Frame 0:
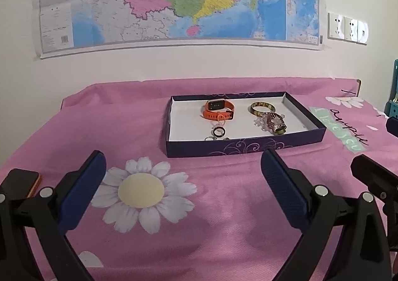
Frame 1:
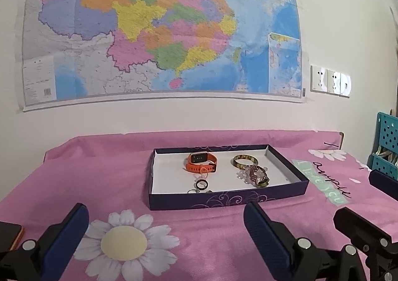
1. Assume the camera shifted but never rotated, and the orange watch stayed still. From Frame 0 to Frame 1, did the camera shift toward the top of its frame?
Yes
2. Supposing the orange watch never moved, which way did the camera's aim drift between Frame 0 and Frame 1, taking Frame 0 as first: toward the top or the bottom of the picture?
The top
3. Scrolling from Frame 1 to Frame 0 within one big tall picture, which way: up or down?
Down
